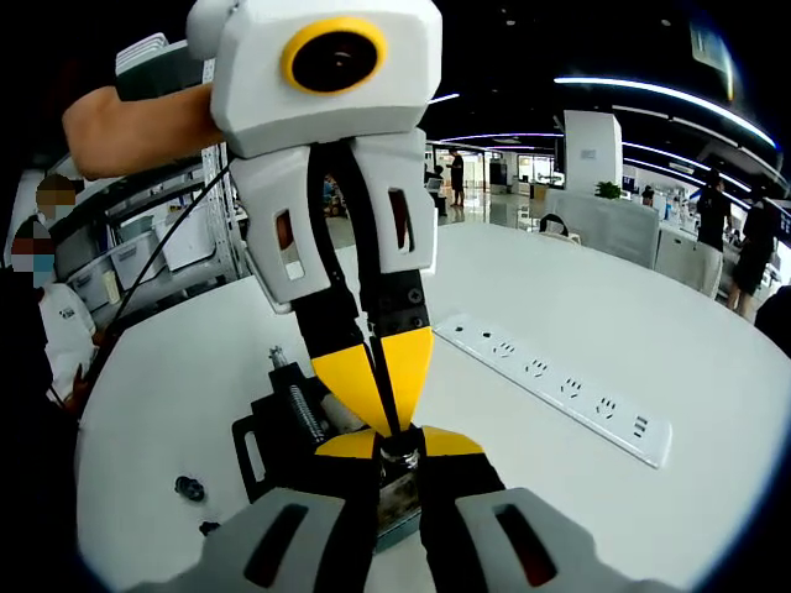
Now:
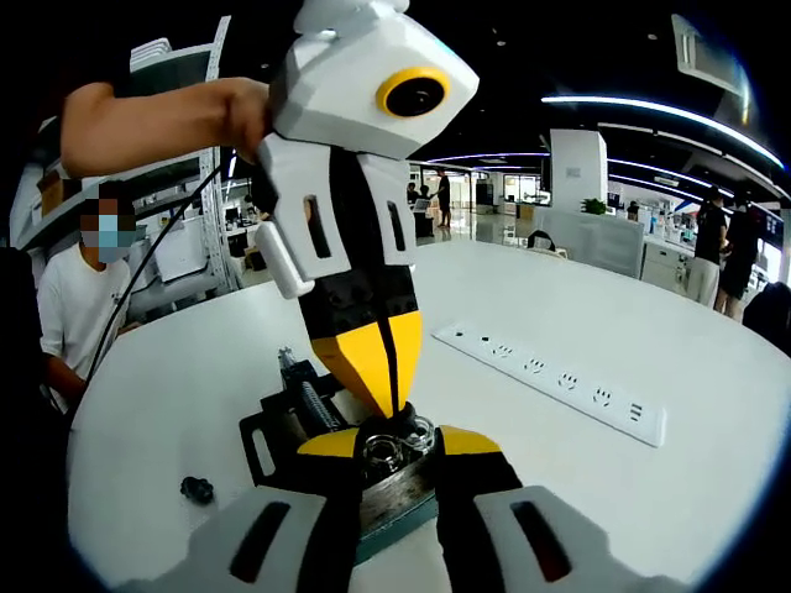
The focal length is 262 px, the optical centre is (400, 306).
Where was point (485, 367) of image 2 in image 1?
[484, 368]
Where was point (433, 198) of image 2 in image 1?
[445, 177]
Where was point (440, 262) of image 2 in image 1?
[449, 247]
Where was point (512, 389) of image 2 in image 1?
[510, 395]
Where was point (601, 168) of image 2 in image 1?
[616, 151]
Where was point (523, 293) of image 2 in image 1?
[532, 283]
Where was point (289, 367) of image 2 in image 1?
[278, 369]
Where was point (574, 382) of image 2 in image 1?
[577, 389]
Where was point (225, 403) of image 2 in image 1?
[222, 401]
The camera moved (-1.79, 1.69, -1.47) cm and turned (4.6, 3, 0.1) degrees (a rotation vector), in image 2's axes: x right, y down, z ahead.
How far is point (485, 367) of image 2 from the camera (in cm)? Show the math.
In image 1: (484, 368)
Lens distortion: small
With the camera's turn undone = (484, 368) rotated by (-4.6, -3, -0.1) degrees = (471, 389)
Parallax in y = 389 - 367 = 22 px
Pixels from centre = 389 - 306 = 83 px
Depth = (focal length * move down - pixels from centre * move ahead) / parallax = (262 * 1.69 - 83 * (-1.47)) / 22 = (442.78 - (-122.01)) / 22 = 564.79 / 22 = 25.7 cm
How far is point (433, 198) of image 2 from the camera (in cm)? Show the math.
In image 1: (445, 177)
Lens distortion: too large to triangulate
Depth by eye ≈ 491.5 cm
